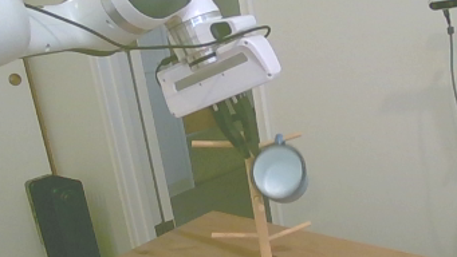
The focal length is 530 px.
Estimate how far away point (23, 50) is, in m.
0.555
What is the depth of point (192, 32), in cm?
76.0
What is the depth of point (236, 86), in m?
0.787
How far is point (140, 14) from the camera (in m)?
0.682
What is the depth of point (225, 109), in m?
0.816
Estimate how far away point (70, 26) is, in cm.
71.6
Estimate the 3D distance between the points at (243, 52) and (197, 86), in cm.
9.8
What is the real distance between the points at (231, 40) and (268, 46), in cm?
5.6
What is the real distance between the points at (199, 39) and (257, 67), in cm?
9.3
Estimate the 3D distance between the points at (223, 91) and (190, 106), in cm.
6.6
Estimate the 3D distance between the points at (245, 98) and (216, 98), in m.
0.045
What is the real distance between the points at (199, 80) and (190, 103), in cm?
4.1
